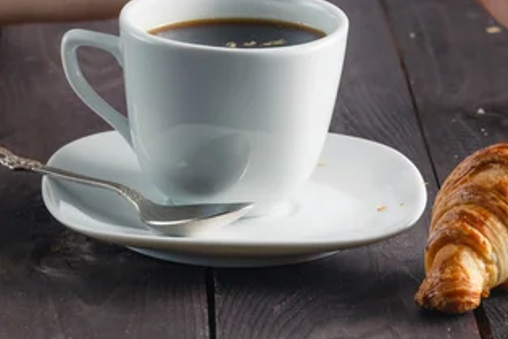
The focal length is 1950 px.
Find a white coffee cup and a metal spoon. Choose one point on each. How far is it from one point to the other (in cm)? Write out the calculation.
White coffee cup: at (220, 92), depth ≈ 75.2 cm
Metal spoon: at (137, 200), depth ≈ 77.0 cm
Difference in the image plane ≈ 5.5 cm
Depth difference = 77.0 - 75.2 = 1.8 cm
Distance = √(difference in the image plane² + depth difference²) = √(5.5² + 1.8²) = 5.8 cm
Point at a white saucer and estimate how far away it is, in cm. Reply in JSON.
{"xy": [274, 239], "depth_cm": 74.1}
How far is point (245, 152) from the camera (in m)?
0.769
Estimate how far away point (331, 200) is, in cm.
79.8
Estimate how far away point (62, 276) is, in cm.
75.3
